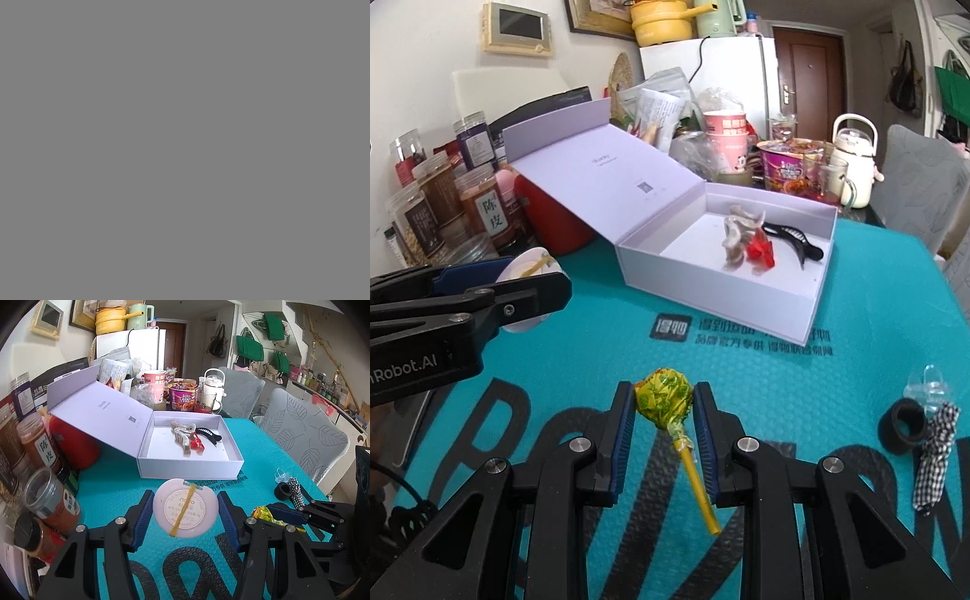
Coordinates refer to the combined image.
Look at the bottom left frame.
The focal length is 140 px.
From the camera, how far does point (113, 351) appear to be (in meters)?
0.433

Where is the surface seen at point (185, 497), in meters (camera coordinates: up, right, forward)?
(-0.034, 0.001, 0.113)

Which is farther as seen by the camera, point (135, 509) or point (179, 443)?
point (179, 443)

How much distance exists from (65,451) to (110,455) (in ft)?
0.413

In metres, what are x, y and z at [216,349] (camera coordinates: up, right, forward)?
(1.664, 0.502, 1.707)

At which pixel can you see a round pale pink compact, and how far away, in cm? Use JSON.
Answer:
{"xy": [188, 512], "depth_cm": 10.6}

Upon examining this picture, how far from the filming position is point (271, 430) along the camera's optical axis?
55.7 cm

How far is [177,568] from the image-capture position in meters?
0.167

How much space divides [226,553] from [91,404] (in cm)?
41.1

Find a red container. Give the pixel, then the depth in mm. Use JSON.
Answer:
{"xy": [76, 448], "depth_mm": 258}

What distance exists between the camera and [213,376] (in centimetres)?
55.1

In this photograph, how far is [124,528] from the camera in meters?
0.071

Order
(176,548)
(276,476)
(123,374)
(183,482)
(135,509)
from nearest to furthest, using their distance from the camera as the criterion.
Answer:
(135,509) → (183,482) → (176,548) → (276,476) → (123,374)

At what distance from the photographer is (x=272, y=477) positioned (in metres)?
0.326

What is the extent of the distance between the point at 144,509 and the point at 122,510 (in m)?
0.182

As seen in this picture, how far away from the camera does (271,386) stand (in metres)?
1.719

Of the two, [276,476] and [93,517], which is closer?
[93,517]

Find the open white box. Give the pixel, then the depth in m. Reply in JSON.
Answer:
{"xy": [191, 469], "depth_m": 0.289}

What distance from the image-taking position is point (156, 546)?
194 millimetres

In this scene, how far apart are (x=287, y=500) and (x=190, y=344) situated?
12.417ft
